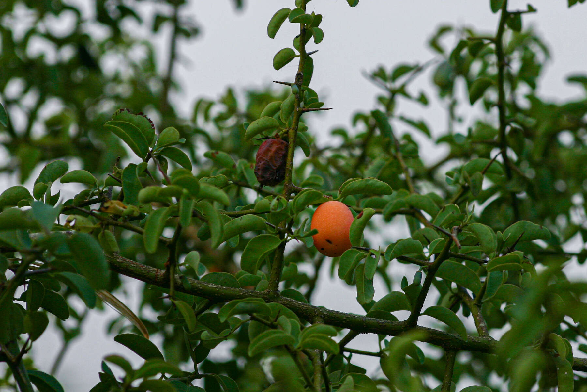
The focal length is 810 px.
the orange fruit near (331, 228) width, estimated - 1.9 centimeters
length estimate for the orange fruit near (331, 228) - 2.6 centimeters
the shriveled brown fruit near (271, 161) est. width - 1.5 centimeters
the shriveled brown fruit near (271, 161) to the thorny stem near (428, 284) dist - 9.7 centimeters
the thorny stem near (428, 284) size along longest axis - 4.1 centimeters
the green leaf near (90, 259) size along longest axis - 2.3 centimeters
